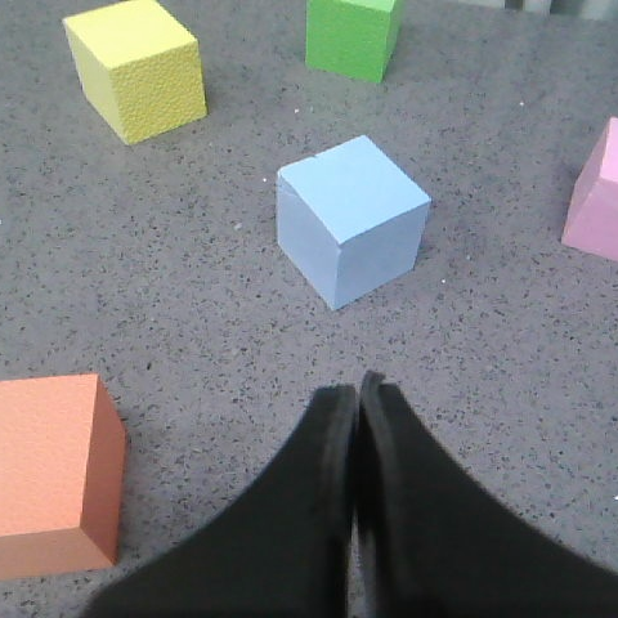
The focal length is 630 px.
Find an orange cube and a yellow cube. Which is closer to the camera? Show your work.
Orange cube: pixel (34, 447), depth ≈ 23.2 cm
Yellow cube: pixel (137, 57), depth ≈ 37.8 cm
Comparison: 23.2 < 37.8
Closer: orange cube
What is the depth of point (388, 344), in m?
0.345
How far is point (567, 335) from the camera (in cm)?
36.1
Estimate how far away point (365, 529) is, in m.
0.102
